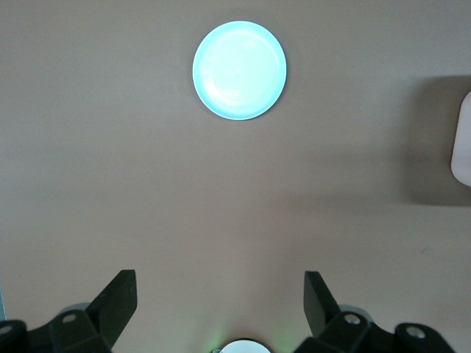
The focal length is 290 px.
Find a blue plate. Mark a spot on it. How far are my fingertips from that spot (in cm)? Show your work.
Where the fingertips would meet: at (219, 287), depth ≈ 16.4 cm
Blue plate: at (239, 64), depth ≈ 56.7 cm
Forward = object depth - fingertip depth = 56.7 - 16.4 = 40.3 cm
Right of the fingertips ≈ 1.4 cm
Down from the fingertips ≈ -29.2 cm
Straight-line distance = sqrt(forward^2 + right^2 + down^2) = sqrt(40.3^2 + 1.4^2 + (-29.2)^2) = 49.8 cm
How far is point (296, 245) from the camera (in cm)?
64.4
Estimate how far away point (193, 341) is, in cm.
72.8
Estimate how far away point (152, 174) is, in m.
0.640
